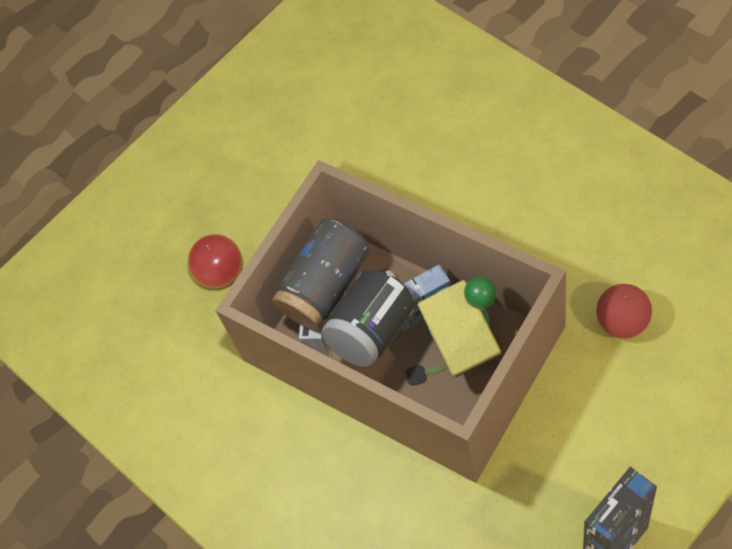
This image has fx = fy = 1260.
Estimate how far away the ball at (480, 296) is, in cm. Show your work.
Actual span ≈ 4.1 cm
Edges: (480, 277), (480, 308)
Span in pixels = 308 - 277 = 31 px
Depth = focal length × actual span / span in pixels = 1260 × 4.1 / 31 = 166.6 cm
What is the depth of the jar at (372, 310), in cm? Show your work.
Actual span ≈ 12.9 cm
Edges: (339, 356), (397, 278)
Span in pixels = √((397 - 339)² + (356 - 278)²) = 97 px
Depth = focal length × actual span / span in pixels = 1260 × 12.9 / 97 = 167.6 cm
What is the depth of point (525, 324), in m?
1.586
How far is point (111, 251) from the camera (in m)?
1.922
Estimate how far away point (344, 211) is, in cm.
181.1
